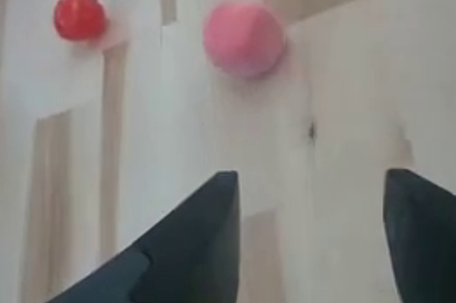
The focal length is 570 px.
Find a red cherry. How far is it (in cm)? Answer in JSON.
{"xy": [77, 13], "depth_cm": 27.3}
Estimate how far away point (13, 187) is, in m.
0.273
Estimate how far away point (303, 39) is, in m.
0.229
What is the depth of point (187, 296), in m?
0.062
